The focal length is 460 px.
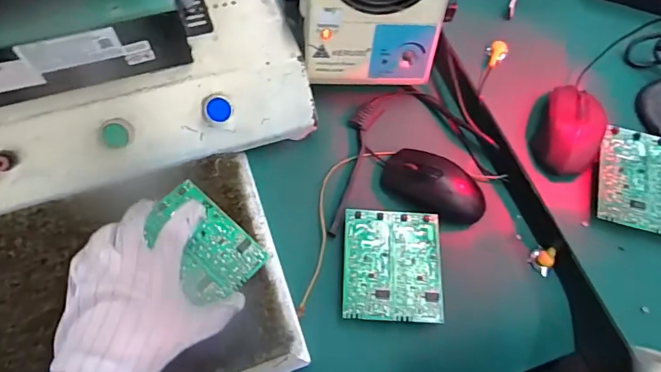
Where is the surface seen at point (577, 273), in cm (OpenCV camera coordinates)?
(24.3, 8.6, 44.9)

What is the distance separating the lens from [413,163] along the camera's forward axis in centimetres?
49.5

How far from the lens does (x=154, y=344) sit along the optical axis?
33.7cm

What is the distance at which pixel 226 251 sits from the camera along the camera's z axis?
1.361ft

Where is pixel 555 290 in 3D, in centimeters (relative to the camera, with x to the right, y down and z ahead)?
(23.0, 10.7, 46.5)

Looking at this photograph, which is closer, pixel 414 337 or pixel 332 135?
pixel 414 337

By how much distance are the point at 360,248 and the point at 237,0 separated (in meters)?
0.30

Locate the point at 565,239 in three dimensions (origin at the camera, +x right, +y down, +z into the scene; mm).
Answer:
(234, 53, 455)

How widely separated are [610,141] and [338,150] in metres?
0.28

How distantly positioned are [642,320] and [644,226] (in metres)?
0.09

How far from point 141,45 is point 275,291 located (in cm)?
26.0

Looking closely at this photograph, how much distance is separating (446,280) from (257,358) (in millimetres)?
205

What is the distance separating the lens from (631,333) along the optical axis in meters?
0.41

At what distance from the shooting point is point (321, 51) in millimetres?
481

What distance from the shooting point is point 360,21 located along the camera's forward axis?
0.46m

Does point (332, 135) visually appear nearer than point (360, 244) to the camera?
No

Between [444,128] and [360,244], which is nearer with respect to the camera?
[360,244]

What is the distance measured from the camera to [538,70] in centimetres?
58.7

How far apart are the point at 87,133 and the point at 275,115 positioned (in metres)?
0.18

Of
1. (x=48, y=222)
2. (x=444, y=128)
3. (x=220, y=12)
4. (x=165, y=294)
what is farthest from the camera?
(x=444, y=128)

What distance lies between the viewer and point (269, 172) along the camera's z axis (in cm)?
50.0

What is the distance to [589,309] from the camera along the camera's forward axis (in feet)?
1.46

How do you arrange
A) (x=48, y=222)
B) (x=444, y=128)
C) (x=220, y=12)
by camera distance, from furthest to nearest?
(x=444, y=128) → (x=220, y=12) → (x=48, y=222)
